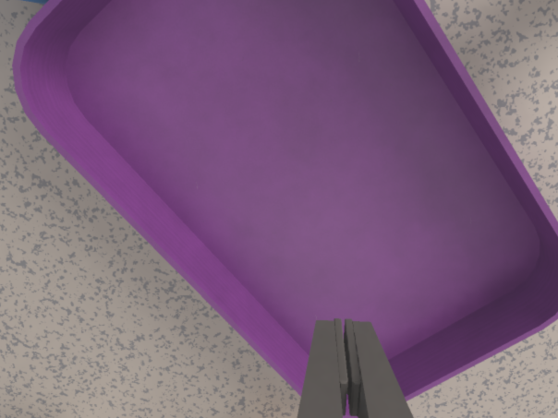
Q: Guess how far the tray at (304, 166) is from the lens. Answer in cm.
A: 25.5 cm.
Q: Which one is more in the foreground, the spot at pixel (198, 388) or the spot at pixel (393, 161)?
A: The spot at pixel (393, 161).
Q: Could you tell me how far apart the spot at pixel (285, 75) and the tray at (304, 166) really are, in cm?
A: 5.6 cm.
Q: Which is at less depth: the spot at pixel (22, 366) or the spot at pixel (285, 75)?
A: The spot at pixel (285, 75).
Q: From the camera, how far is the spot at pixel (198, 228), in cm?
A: 27.7 cm.
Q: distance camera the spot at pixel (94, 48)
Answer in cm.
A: 24.1 cm.
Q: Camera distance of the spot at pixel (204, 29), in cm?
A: 23.2 cm.
